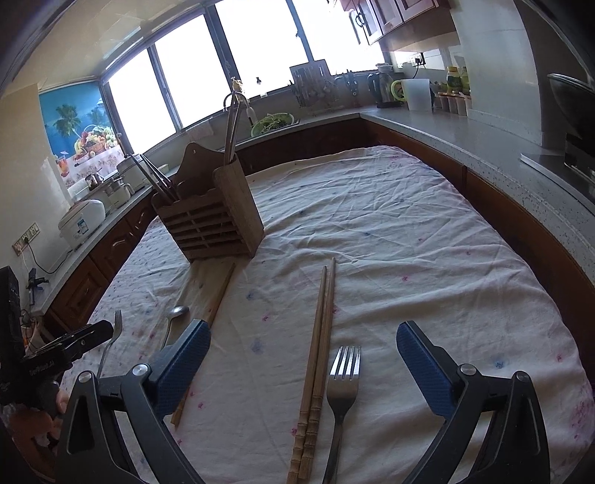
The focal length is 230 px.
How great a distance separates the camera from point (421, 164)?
429 mm

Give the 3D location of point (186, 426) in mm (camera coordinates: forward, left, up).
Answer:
(152, 111, -164)

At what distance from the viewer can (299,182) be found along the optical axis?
511 millimetres

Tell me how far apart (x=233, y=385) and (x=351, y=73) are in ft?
5.70

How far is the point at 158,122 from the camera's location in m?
1.63

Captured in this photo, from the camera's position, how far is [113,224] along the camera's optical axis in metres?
0.96

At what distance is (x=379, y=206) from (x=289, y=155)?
104.0 cm

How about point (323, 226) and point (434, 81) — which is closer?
point (323, 226)

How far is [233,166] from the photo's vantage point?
0.966 ft

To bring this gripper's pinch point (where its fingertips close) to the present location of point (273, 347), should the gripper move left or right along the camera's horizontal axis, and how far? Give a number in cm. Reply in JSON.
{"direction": "left", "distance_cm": 2.9}

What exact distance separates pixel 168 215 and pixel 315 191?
0.28 m

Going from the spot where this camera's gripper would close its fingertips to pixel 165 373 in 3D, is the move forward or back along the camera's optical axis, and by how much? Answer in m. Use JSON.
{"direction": "back", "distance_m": 0.064}

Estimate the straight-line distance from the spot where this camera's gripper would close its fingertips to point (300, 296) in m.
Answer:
0.12

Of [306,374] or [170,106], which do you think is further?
[170,106]

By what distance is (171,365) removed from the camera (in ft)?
0.23

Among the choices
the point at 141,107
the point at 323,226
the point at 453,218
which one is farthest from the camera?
the point at 141,107

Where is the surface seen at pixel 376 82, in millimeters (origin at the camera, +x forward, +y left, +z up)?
(973, -419, 975)

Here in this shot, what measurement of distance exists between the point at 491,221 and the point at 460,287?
0.24 m

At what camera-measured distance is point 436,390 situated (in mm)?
64

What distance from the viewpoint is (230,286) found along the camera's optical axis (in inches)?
11.76

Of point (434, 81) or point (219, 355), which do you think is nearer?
point (219, 355)

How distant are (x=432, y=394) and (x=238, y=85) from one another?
1.98 meters

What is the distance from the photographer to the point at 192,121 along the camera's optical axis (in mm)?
1691

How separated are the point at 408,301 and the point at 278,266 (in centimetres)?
17.2

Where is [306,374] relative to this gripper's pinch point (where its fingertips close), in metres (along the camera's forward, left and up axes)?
(0.048, -0.003, -0.065)

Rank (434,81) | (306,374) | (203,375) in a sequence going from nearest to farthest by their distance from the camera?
(306,374) < (203,375) < (434,81)

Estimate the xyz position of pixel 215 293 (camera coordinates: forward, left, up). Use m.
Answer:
(0.296, 0.118, -0.051)
